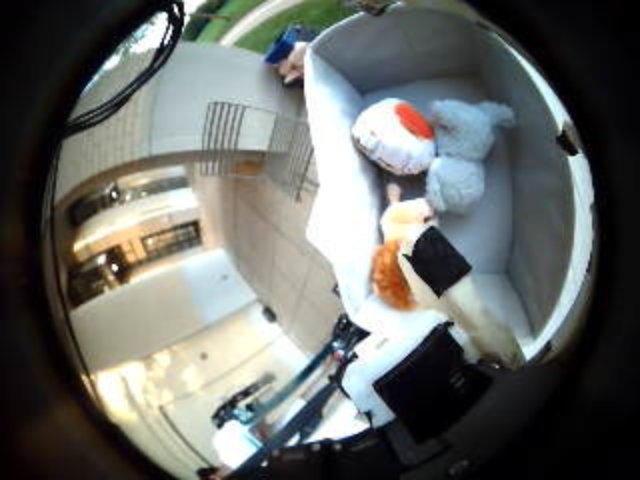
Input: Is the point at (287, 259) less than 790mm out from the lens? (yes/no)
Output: No
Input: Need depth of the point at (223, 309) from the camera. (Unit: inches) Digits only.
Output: 104.2
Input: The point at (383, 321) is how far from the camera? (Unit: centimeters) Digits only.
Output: 15.3
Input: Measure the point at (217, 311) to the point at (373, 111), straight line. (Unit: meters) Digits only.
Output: 3.649
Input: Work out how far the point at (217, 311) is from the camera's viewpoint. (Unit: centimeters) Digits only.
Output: 255.7
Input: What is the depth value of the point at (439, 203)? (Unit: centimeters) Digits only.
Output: 14.9
